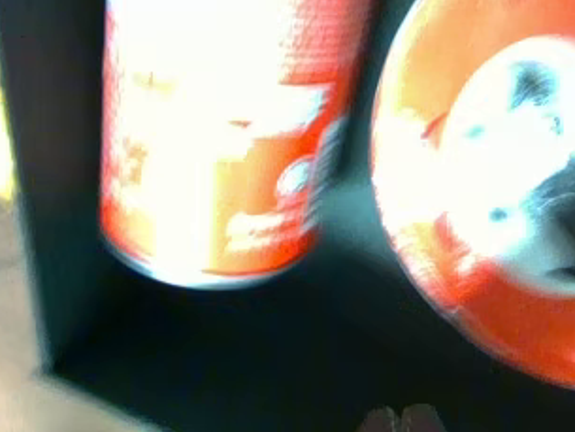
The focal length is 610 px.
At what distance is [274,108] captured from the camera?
152 mm

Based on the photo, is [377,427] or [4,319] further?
[4,319]

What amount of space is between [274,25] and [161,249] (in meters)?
0.070

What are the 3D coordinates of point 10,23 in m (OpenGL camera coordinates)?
(-0.066, 0.046, -0.161)

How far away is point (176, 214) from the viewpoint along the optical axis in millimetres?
168

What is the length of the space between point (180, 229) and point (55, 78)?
0.053 meters

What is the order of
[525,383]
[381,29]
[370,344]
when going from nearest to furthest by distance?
[381,29]
[525,383]
[370,344]

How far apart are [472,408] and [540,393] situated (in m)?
0.026

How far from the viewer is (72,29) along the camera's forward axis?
6.85 inches

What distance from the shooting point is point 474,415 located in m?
0.212

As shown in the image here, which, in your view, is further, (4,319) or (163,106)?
(4,319)

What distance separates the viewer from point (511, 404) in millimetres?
212

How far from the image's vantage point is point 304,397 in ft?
0.701

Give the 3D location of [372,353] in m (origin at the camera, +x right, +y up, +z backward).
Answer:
(0.034, -0.054, -0.237)

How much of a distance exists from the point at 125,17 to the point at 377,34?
0.074 meters

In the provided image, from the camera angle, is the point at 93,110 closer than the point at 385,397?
Yes

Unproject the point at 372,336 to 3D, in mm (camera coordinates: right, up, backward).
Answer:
(34, -48, -241)

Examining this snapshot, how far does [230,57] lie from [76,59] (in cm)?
5.7

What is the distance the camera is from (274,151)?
160 mm

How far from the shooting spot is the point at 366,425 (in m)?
0.084

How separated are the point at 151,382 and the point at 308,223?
3.08 inches

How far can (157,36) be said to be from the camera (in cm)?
14.6

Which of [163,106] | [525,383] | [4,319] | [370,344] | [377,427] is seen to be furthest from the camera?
[4,319]
